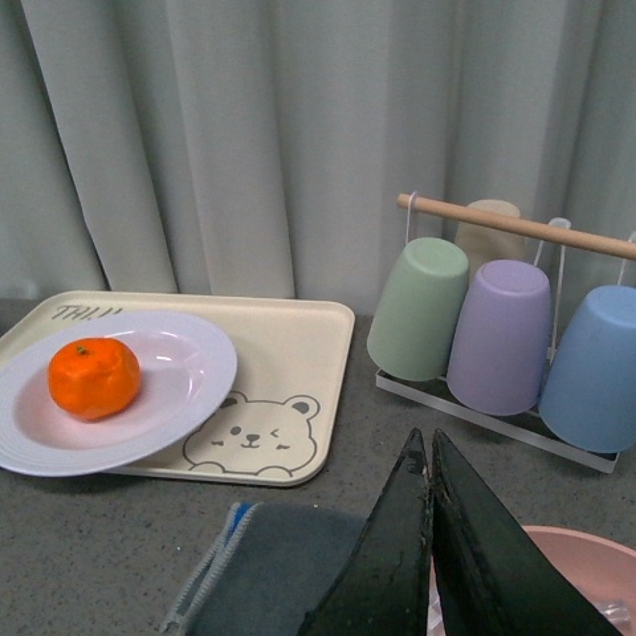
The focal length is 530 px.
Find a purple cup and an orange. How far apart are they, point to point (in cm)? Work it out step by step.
Purple cup: pixel (497, 358), depth ~ 39.2 cm
Orange: pixel (94, 374), depth ~ 45.5 cm
Offset in the image plane ~ 33.4 cm
Depth offset = 45.5 - 39.2 = 6.3 cm
Total distance = sqrt(offset in the image plane**2 + depth offset**2) = sqrt(33.4**2 + 6.3**2) = 34.0 cm
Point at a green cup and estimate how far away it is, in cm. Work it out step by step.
Pixel: (412, 330)
Opposite edges: (400, 378), (436, 239)
Apparent size = sqrt((436 - 400)**2 + (378 - 239)**2) = 144 px
Actual size ~ 12.2 cm
Depth = focal length * actual size / apparent size = 530 * 12.2 / 144 = 44.9 cm
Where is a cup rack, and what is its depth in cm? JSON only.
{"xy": [524, 427], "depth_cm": 46.0}
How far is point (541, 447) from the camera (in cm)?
45.8
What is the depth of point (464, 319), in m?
0.404
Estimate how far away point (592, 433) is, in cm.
37.8
